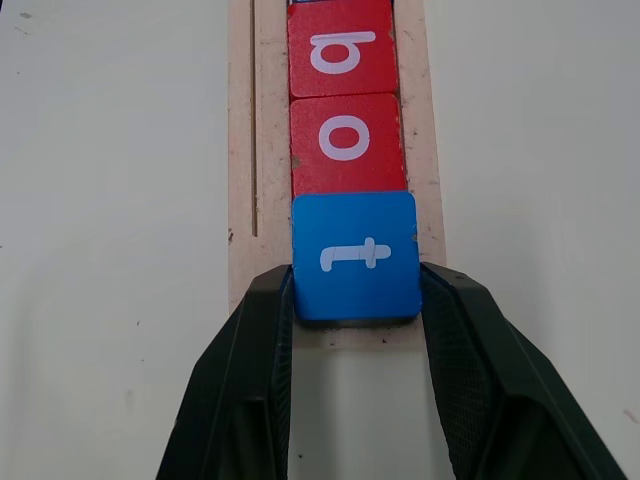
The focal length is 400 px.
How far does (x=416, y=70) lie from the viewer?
11.3 cm

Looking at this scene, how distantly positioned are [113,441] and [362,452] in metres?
0.071

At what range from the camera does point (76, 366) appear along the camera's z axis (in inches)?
4.55

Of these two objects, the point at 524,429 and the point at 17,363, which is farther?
the point at 17,363

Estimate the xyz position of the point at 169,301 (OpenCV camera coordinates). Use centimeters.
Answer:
(-4.3, 1.8, 11.8)

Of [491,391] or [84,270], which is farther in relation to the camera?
[84,270]

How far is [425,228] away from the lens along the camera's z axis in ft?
0.352

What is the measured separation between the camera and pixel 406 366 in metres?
0.103

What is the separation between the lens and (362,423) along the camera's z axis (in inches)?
3.98

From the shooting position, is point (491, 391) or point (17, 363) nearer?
point (491, 391)

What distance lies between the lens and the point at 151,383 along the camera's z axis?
4.47 inches

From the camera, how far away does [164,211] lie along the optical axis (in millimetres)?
123

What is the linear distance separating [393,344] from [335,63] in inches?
3.04

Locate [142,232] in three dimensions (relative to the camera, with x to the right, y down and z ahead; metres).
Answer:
(-0.053, -0.003, 0.122)

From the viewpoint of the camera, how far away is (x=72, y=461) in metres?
0.111

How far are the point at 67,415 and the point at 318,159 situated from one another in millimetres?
103

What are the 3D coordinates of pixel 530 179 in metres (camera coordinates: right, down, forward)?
(0.066, -0.019, 0.119)

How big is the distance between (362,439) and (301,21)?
4.49 inches

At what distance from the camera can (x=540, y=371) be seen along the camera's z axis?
0.062 metres

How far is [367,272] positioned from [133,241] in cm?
7.5

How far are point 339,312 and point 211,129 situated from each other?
0.076m
